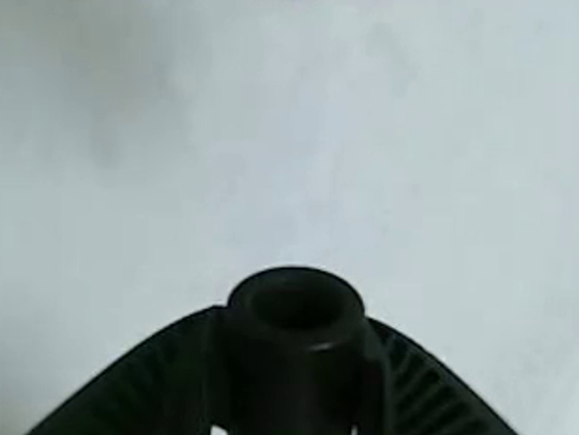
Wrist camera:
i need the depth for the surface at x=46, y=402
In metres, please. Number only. 0.211
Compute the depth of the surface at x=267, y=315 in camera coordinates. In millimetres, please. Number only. 139
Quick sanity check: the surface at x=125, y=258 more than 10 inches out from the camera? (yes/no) No
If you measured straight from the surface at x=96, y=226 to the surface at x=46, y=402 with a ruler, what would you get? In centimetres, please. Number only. 4.5
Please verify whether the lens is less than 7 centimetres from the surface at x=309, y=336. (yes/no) No
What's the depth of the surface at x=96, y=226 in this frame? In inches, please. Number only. 8.1
